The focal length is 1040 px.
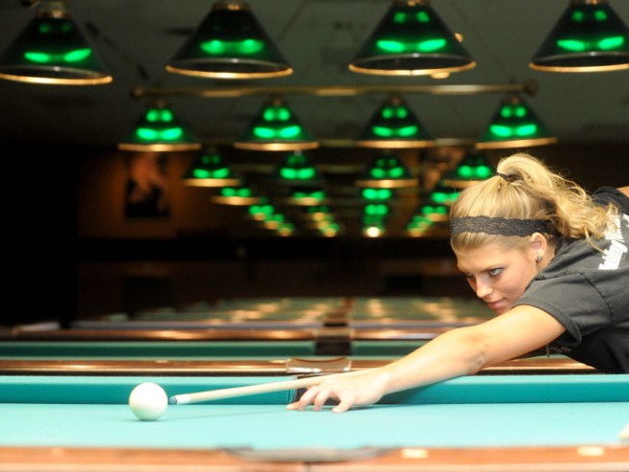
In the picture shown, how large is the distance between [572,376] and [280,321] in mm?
4872

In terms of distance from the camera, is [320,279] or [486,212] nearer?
[486,212]

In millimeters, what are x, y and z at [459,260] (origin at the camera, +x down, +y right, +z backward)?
(70, 405, -2918)

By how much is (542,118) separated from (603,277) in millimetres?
10994

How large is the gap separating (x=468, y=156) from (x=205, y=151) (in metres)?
2.29

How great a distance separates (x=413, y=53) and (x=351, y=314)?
465cm

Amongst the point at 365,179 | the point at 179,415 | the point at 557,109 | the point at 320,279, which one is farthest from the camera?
the point at 320,279

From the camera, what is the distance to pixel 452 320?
7006 mm

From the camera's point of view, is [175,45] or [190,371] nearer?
[190,371]

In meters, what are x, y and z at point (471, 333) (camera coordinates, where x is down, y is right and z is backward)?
(0.24, 0.38, -2.51)

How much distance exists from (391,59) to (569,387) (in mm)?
2684

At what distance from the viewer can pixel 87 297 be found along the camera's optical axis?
55.8 feet

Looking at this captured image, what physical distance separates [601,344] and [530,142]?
4.51 m

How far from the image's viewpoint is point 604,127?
1427 cm

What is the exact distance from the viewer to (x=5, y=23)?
29.2 feet

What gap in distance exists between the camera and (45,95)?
12229 millimetres

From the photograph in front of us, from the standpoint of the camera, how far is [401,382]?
7.82ft

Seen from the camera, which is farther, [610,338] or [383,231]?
[383,231]

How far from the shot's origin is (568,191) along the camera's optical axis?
3.00 metres

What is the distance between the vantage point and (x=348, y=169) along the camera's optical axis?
49.2ft

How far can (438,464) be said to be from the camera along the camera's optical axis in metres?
1.64

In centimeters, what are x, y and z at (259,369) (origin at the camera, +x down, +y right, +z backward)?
(39, -16, -308)

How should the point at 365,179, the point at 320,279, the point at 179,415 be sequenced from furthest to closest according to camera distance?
the point at 320,279 → the point at 365,179 → the point at 179,415
